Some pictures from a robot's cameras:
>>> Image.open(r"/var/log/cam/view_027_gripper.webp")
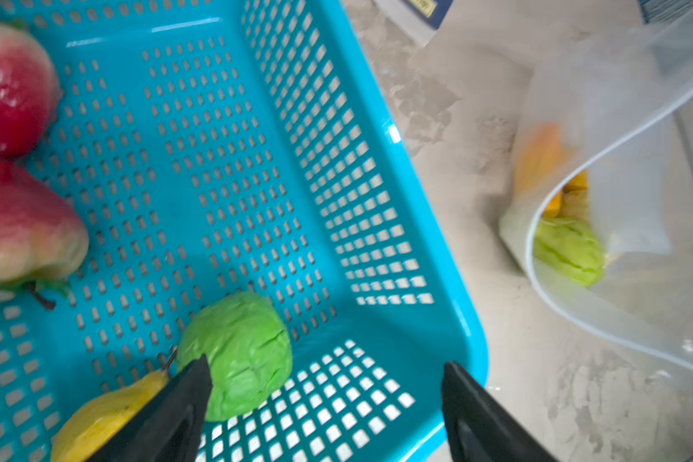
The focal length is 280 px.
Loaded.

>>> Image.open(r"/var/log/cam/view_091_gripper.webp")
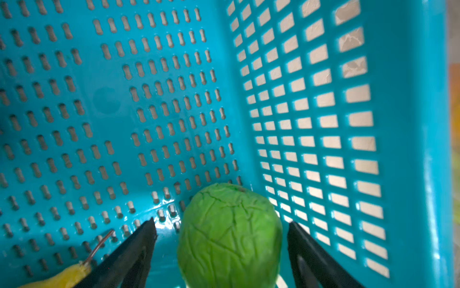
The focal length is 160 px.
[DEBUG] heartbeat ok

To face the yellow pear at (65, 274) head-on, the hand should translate 0.10 m to the left and 0.03 m down.
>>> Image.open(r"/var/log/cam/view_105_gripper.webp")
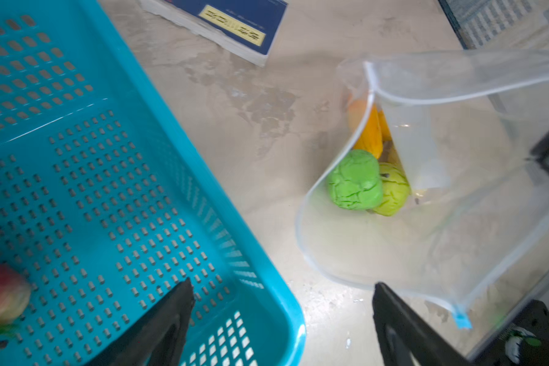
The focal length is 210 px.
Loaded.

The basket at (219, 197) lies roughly 0.09 m from the fingertips.
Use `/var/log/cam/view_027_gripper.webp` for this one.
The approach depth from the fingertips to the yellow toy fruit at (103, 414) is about 0.03 m.
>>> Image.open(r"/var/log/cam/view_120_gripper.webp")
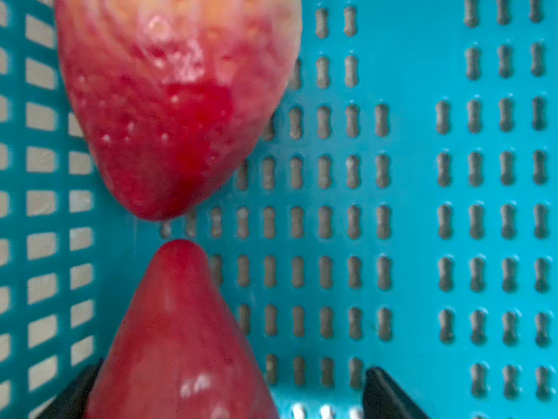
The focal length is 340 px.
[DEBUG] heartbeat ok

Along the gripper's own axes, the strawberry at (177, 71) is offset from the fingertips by 0.01 m to the left, 0.08 m up and 0.01 m forward.
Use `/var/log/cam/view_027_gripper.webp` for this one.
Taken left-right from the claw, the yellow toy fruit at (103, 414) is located 0.12 m to the left.
